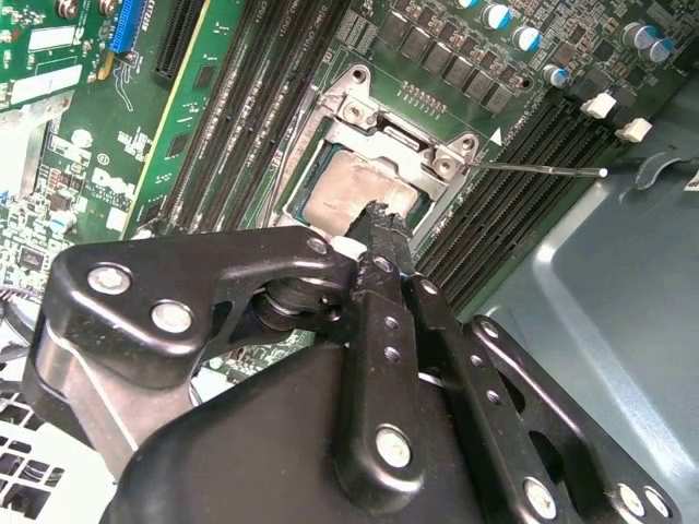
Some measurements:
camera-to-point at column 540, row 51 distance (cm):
17
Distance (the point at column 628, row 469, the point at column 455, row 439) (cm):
4
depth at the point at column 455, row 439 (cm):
8
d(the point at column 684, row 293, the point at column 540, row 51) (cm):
11
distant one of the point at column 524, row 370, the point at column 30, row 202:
point at column 30, row 202
